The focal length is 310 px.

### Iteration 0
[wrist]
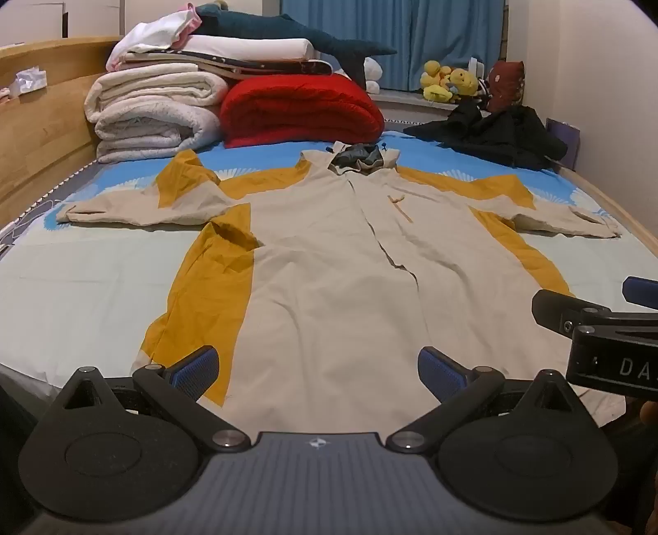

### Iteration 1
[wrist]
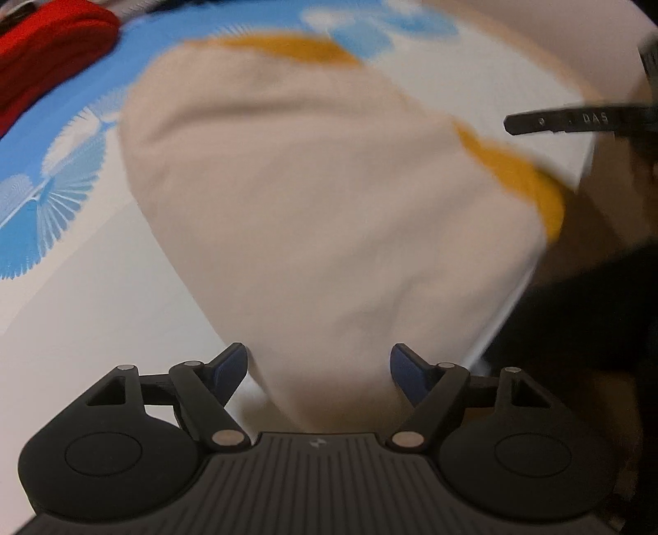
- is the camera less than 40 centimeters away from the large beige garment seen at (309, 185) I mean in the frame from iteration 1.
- yep
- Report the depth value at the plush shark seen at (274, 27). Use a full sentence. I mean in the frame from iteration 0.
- The plush shark seen at (274, 27) appears at a camera distance of 90.8 centimeters.
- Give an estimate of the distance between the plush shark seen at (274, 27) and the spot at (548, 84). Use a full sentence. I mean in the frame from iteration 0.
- Measured point to point, the plush shark seen at (274, 27) and the spot at (548, 84) are 150.2 centimeters apart.
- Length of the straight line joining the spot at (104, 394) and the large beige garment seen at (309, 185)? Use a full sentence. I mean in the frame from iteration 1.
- The distance from the spot at (104, 394) to the large beige garment seen at (309, 185) is 16.1 centimeters.
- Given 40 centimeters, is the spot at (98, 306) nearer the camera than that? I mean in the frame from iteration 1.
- yep
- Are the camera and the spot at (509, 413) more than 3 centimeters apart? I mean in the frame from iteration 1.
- yep
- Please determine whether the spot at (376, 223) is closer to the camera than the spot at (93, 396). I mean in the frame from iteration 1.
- nope
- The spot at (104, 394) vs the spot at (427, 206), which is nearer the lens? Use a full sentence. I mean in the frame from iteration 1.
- Measured from the camera, the closer of the spot at (104, 394) and the spot at (427, 206) is the spot at (104, 394).
